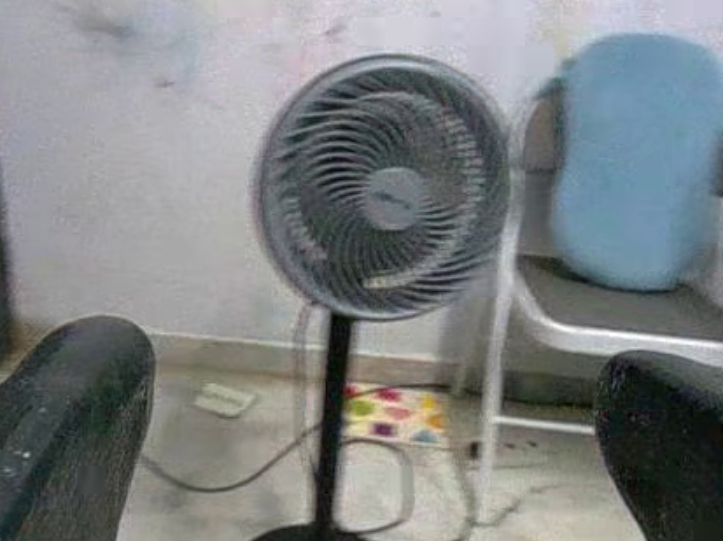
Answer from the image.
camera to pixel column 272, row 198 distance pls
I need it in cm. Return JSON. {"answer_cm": 69.2}
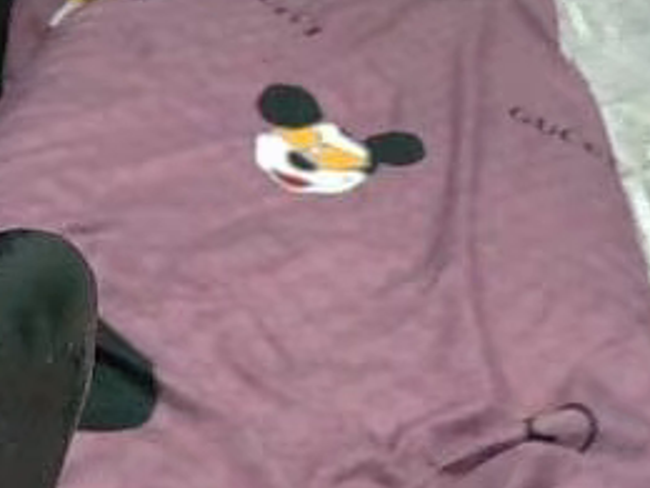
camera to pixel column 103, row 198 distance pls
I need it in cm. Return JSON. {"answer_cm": 67.8}
